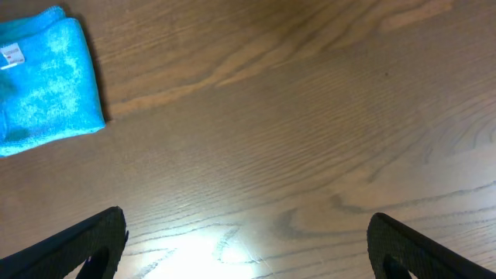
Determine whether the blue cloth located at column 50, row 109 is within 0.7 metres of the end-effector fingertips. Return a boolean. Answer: True
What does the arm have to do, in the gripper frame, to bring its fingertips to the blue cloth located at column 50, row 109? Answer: Left: 0.244 metres, then down: 0.025 metres, then forward: 0.223 metres
